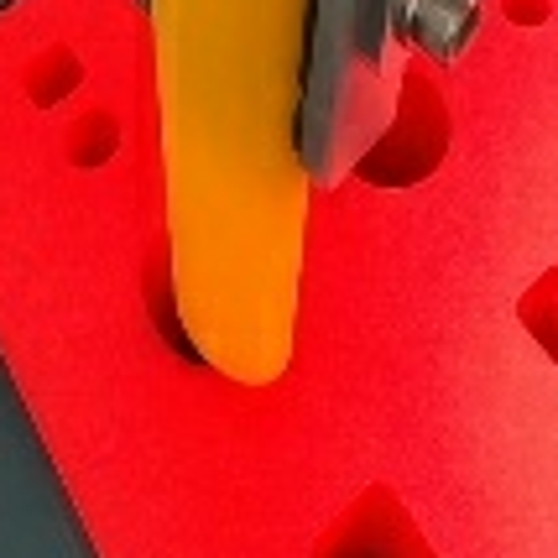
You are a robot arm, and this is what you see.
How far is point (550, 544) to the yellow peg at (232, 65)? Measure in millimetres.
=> 116
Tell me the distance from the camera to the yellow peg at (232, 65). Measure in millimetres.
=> 126
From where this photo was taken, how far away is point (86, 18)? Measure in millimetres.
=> 260
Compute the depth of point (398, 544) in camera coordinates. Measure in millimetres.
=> 208
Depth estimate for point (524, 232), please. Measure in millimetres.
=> 224
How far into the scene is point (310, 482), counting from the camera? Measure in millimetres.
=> 197
